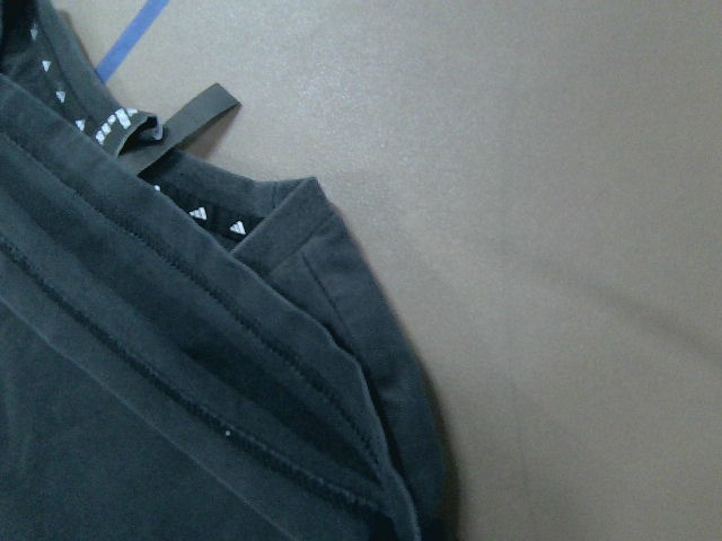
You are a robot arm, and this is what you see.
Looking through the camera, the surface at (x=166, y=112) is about 22 cm away.
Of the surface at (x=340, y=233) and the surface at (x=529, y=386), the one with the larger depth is the surface at (x=340, y=233).
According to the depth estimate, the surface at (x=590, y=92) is 17 cm from the camera.
